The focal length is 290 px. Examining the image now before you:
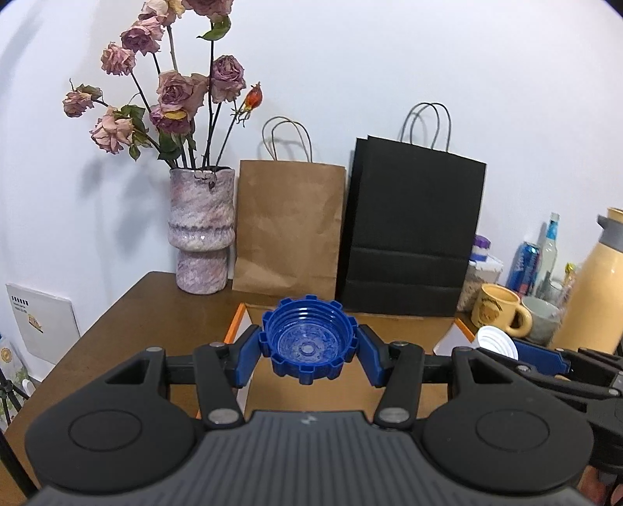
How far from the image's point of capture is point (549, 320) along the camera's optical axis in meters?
0.425

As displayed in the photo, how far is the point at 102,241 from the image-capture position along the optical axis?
0.613 meters

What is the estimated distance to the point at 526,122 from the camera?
53.5 cm

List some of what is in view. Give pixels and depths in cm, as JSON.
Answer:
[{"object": "white cap", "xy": [496, 340], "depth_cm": 17.8}, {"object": "brown paper bag", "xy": [290, 225], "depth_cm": 55.0}, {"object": "brown table", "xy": [124, 331], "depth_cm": 38.9}, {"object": "black paper bag", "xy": [412, 229], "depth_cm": 51.1}, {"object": "open cardboard box", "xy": [405, 331], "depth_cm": 41.4}, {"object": "blue notched screw cap", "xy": [308, 340], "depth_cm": 15.2}]

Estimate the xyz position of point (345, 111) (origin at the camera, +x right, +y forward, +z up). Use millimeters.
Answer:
(72, 538, 304)

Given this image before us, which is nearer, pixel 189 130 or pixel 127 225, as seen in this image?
pixel 189 130

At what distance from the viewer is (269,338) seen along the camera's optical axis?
0.144 metres

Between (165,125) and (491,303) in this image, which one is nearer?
(165,125)

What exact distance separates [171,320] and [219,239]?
17.0 centimetres

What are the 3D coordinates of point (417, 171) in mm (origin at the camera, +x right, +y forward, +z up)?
(192, 480, 158)

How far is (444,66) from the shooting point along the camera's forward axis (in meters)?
0.497

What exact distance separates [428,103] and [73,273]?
1015 millimetres

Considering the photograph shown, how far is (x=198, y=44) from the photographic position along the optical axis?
0.470 m

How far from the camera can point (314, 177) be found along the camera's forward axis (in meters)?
0.531

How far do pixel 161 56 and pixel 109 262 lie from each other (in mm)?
527

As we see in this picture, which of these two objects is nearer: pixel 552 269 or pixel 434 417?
pixel 434 417

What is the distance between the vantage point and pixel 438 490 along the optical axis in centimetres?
3.5

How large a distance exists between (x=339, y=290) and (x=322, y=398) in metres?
0.272
